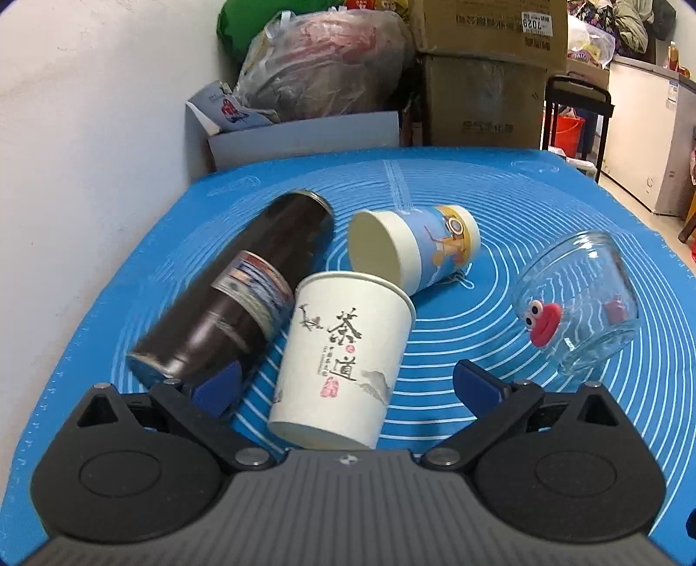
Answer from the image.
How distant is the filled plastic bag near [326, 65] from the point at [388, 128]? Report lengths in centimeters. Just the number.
17.2
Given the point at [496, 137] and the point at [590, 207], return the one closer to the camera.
point at [590, 207]
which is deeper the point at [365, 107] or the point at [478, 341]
point at [365, 107]
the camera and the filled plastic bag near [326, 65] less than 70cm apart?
Yes
